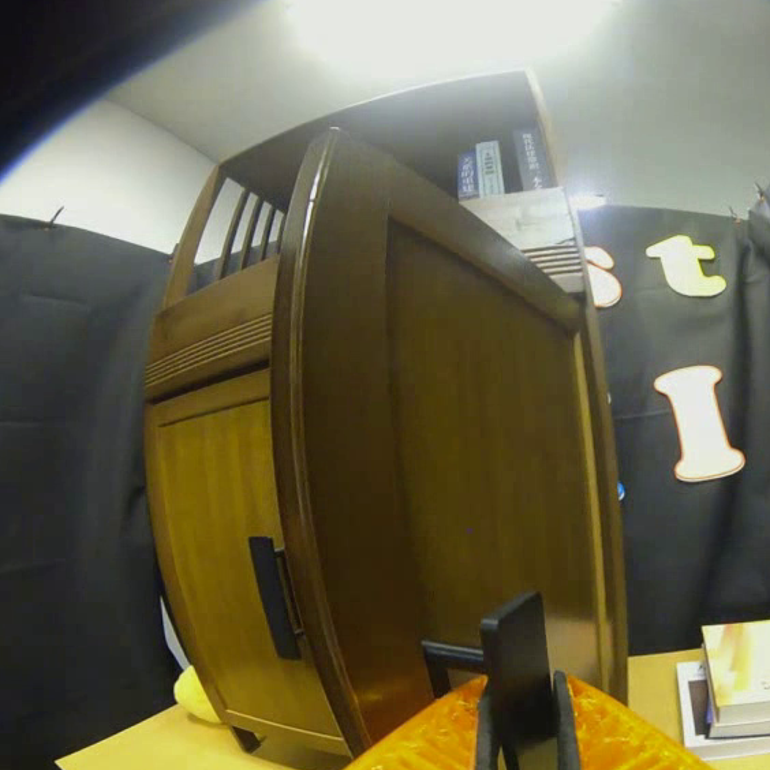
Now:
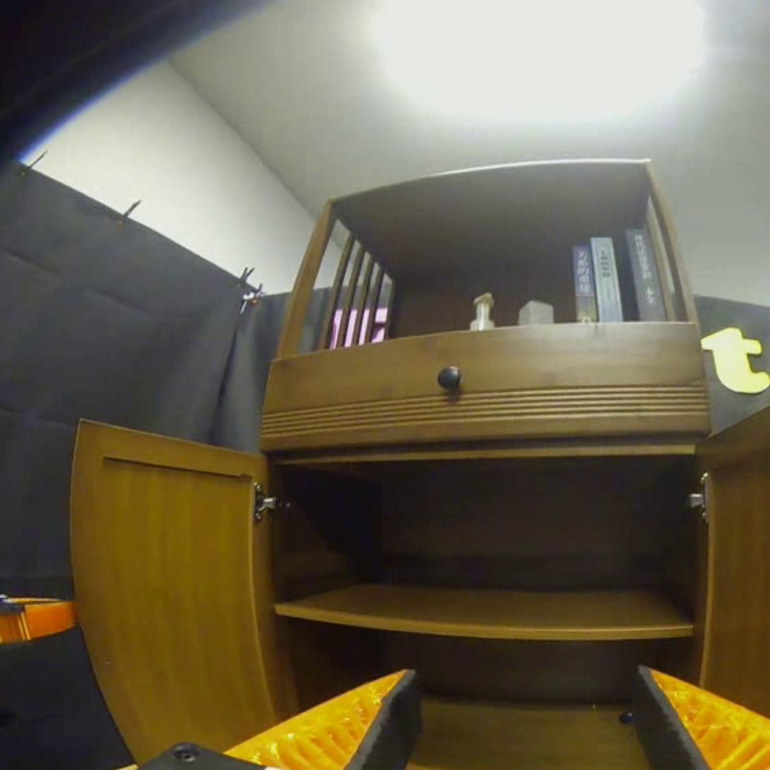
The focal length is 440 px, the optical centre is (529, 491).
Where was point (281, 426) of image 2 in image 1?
[159, 372]
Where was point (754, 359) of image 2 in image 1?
[706, 264]
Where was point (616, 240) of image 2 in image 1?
[502, 142]
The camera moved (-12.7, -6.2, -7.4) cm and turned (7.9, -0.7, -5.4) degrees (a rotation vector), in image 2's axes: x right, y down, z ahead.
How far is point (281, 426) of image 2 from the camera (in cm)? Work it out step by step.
Same point in image 1: (159, 372)
Lens distortion: too large to triangulate
Depth ~ 49.6 cm
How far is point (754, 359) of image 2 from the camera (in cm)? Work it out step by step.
Same point in image 1: (706, 264)
Lens distortion: too large to triangulate
Depth ~ 122.7 cm
